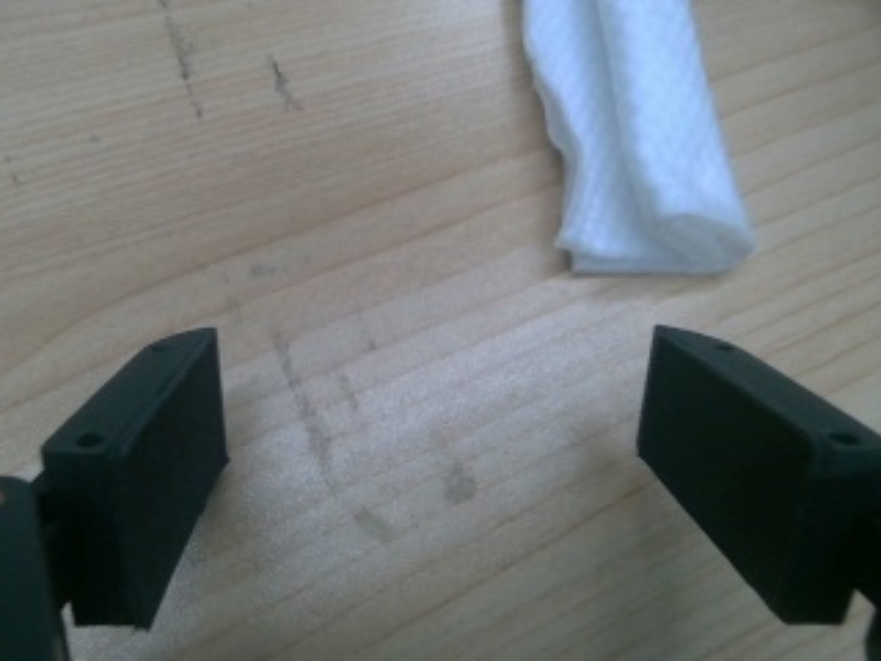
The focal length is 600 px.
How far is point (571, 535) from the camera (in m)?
0.107
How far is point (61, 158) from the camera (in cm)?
13.5
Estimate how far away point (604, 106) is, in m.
0.135
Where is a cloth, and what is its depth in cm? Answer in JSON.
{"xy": [653, 210], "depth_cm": 12.0}
